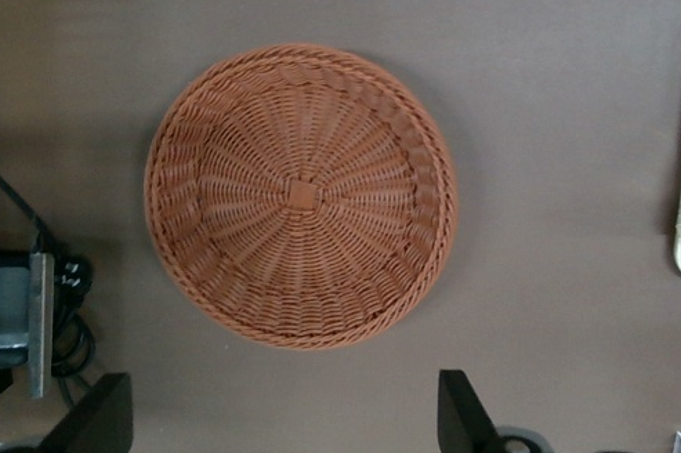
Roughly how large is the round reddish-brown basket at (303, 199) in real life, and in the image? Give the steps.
True span ≈ 28.9 cm
Edges: (190, 85), (412, 307)
Span in pixels = √((412 − 190)² + (307 − 85)²) = 314 px
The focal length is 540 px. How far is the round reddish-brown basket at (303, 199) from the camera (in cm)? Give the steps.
Distance from the camera = focal length × true span / span in pixels = 540 × 28.9 / 314 = 49.7 cm
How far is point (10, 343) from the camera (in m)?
0.53
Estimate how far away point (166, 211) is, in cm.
51.4
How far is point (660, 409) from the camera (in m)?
0.58
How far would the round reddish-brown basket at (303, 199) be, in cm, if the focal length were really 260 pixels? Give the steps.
Distance from the camera = focal length × true span / span in pixels = 260 × 28.9 / 314 = 23.9 cm
